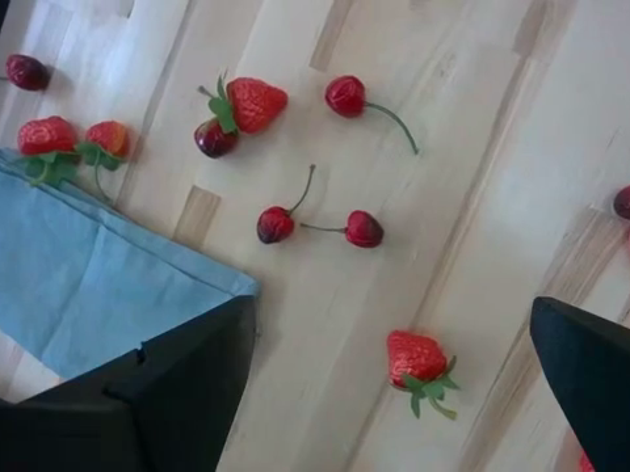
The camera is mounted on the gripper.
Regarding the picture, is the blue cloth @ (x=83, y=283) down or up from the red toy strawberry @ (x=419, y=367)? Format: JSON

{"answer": "up"}

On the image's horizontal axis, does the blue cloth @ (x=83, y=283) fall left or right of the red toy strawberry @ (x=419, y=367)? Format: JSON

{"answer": "left"}

